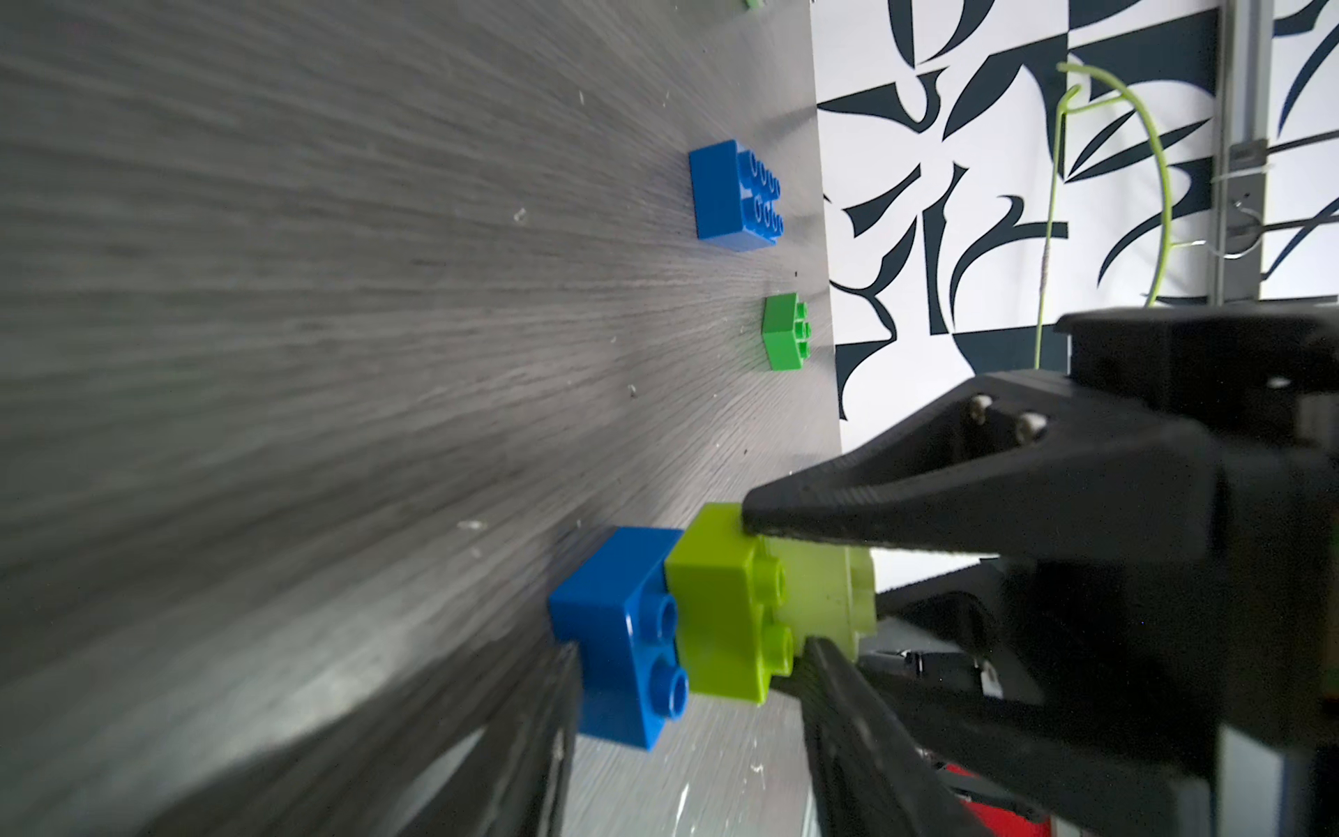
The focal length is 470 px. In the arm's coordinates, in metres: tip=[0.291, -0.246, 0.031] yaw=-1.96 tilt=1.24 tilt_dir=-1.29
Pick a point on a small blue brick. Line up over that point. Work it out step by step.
Small blue brick: pixel (617, 630)
Where the gripper would land: (681, 667)
Offset right in the image ≈ -0.015 m
Offset up in the image ≈ 0.010 m
Image right, in the arm's axes = (cos(yaw), sin(yaw)) = (cos(-1.96), sin(-1.96)) = (-0.379, -0.925)
Image up, in the arm's axes = (-sin(yaw), cos(yaw)) = (0.925, -0.379)
Move = offset right × image right + offset up × image up = -0.015 × (-0.379, -0.925) + 0.010 × (0.925, -0.379) = (0.015, 0.010) m
Target = tip + move = (0.291, -0.246) + (0.015, 0.010) = (0.306, -0.236) m
Length of the move = √(0.015² + 0.010²) = 0.018 m
Already lined up (within 0.02 m)? 0.018 < 0.02, so yes
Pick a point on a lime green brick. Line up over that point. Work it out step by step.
Lime green brick: pixel (724, 601)
Where the gripper would land: (681, 667)
Offset right in the image ≈ 0.001 m
Offset up in the image ≈ 0.013 m
Image right, in the arm's axes = (cos(yaw), sin(yaw)) = (cos(-1.96), sin(-1.96)) = (-0.379, -0.925)
Image up, in the arm's axes = (-sin(yaw), cos(yaw)) = (0.925, -0.379)
Move = offset right × image right + offset up × image up = 0.001 × (-0.379, -0.925) + 0.013 × (0.925, -0.379) = (0.012, -0.006) m
Target = tip + move = (0.291, -0.246) + (0.012, -0.006) = (0.303, -0.252) m
Length of the move = √(0.012² + (-0.006)²) = 0.013 m
Already lined up (within 0.02 m)? 0.013 < 0.02, so yes
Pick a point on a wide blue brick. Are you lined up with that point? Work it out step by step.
Wide blue brick: pixel (733, 197)
Where the gripper would land: (681, 667)
Offset right in the image ≈ 0.058 m
Offset up in the image ≈ 0.132 m
Image right, in the arm's axes = (cos(yaw), sin(yaw)) = (cos(-1.96), sin(-1.96)) = (-0.379, -0.925)
Image up, in the arm's axes = (-sin(yaw), cos(yaw)) = (0.925, -0.379)
Move = offset right × image right + offset up × image up = 0.058 × (-0.379, -0.925) + 0.132 × (0.925, -0.379) = (0.100, -0.104) m
Target = tip + move = (0.291, -0.246) + (0.100, -0.104) = (0.391, -0.350) m
Length of the move = √(0.100² + (-0.104)²) = 0.144 m
Lined up (within 0.02 m)? 0.144 ≥ 0.02, so no
